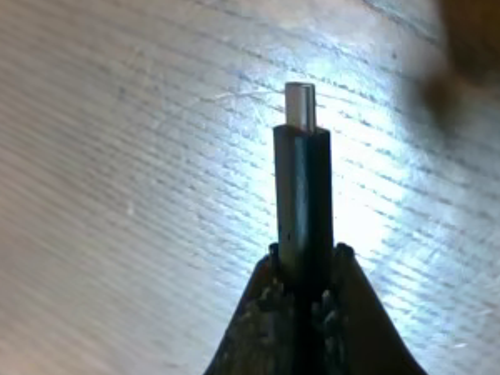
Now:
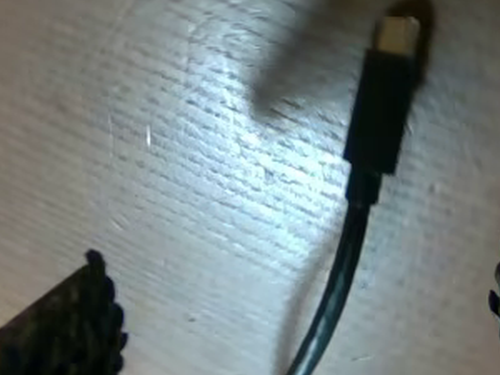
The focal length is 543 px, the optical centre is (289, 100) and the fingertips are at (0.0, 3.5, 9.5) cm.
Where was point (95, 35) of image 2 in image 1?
[89, 126]
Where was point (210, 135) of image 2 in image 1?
[175, 208]
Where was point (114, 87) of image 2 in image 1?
[104, 167]
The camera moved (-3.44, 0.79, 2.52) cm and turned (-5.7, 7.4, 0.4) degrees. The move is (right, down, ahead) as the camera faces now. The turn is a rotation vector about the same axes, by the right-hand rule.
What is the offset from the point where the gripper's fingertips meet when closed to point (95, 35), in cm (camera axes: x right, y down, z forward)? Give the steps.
Match in image 1: (89, 126)
Lens distortion: small
Without the rotation = (89, 126) rotated by (5.7, -7.4, -0.4) degrees = (5, 74)
Shift in x = 5 - 95 = -90 px
Pixels from centre = 5 - 289 = -284 px
Depth = (focal length × move right - pixels from centre × move ahead) / shift = (543 × (-3.44) - (-284) × 2.52) / (-90) = (-1867.92 - (-715.68)) / (-90) = -1152.24 / (-90) = 12.8 cm
Right of the camera = (x - centre x) × depth / focal length = (95 - 289) × 12.8 / 543 = -4.6 cm
Down from the camera = (y - centre y) × depth / focal length = (35 - 100) × 12.8 / 543 = -1.5 cm
From the fingertips = (right, down, depth) - fingertips = (-4.6, -1.5, 12.8) - (0.0, 3.5, 9.5) = (-4.6, -5.0, 3.3) cm
Between the fingers? no
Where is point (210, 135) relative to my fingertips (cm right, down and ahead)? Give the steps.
Match in image 1: (175, 208)
Lens distortion: small
Without the rotation = (175, 208) rotated by (5.7, -7.4, -0.4) degrees = (102, 157)
Shift in x = 102 - 210 = -108 px
Pixels from centre = 102 - 289 = -187 px
Depth = (focal length × move right - pixels from centre × move ahead) / shift = (543 × (-3.44) - (-187) × 2.52) / (-108) = (-1867.92 - (-471.24)) / (-108) = -1396.68 / (-108) = 12.9 cm
Right of the camera = (x - centre x) × depth / focal length = (210 - 289) × 12.9 / 543 = -1.9 cm
Down from the camera = (y - centre y) × depth / focal length = (135 - 100) × 12.9 / 543 = 0.8 cm
From the fingertips = (right, down, depth) - fingertips = (-1.9, 0.8, 12.9) - (0.0, 3.5, 9.5) = (-1.9, -2.7, 3.4) cm
Between the fingers? no
